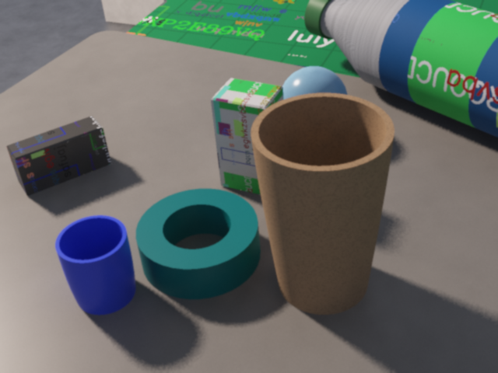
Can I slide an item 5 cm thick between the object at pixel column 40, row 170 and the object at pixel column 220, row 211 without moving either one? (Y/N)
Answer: Y
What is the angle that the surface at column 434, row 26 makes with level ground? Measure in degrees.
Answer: 33°
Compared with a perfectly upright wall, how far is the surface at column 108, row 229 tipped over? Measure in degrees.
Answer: 0°
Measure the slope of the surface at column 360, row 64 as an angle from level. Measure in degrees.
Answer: 79°
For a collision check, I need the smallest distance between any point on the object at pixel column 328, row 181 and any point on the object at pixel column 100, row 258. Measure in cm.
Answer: 6 cm
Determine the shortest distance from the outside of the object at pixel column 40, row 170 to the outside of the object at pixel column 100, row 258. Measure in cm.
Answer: 8 cm
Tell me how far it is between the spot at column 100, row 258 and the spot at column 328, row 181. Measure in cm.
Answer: 10 cm
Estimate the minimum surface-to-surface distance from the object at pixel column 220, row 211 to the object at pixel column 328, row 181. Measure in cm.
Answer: 1 cm
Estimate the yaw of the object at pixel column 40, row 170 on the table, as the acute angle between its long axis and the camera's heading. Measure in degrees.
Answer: 61°
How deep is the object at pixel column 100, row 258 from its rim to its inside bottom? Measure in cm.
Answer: 3 cm
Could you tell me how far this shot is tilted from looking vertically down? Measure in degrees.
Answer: 53°
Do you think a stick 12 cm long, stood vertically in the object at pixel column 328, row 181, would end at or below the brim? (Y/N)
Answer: N
